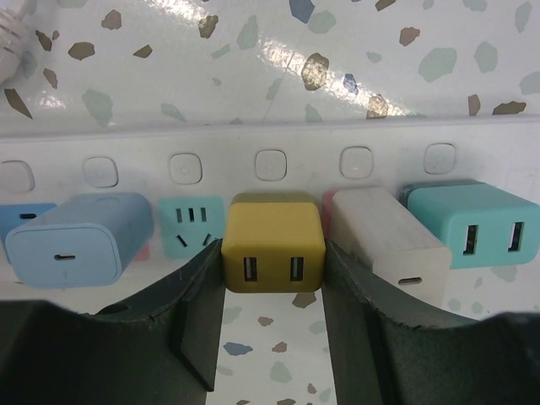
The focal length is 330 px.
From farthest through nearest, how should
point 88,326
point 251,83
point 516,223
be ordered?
point 251,83, point 516,223, point 88,326

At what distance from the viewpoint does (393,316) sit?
0.064m

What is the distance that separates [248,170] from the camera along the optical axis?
16.2 centimetres

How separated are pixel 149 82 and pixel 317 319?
0.179m

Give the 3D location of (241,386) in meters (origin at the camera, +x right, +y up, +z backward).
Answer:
(-0.026, -0.131, -0.241)

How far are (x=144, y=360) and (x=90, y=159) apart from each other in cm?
13.1

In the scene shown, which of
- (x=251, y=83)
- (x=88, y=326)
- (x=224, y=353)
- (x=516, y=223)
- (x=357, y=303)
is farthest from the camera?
(x=224, y=353)

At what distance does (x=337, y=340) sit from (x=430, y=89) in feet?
0.476

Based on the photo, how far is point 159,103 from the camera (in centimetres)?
18.1

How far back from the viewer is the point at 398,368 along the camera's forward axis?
0.059m

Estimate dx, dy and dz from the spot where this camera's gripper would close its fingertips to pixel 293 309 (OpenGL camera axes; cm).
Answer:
(1.2, -5.0, -7.3)

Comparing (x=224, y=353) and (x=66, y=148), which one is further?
(x=224, y=353)

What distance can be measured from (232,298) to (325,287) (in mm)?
104

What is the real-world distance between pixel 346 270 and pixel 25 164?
159 mm

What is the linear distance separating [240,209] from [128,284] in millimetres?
116

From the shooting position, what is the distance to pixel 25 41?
6.70 inches

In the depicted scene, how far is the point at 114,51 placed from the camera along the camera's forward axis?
172mm

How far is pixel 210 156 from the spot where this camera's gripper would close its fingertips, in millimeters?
53

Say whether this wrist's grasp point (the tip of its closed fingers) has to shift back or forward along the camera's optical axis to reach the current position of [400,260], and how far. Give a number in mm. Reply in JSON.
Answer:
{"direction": "back", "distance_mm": 29}

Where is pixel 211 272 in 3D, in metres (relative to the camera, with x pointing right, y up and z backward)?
(-0.022, -0.021, -0.110)

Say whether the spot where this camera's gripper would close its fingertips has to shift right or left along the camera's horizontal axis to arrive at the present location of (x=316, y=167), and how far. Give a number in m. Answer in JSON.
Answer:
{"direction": "right", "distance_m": 0.021}

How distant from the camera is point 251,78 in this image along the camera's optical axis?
0.582 ft

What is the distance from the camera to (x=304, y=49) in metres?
0.173

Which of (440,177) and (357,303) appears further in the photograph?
(440,177)

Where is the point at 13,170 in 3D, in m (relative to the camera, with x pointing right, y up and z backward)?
(-0.128, 0.018, -0.159)

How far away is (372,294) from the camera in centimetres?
8.5

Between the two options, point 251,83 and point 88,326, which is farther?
point 251,83
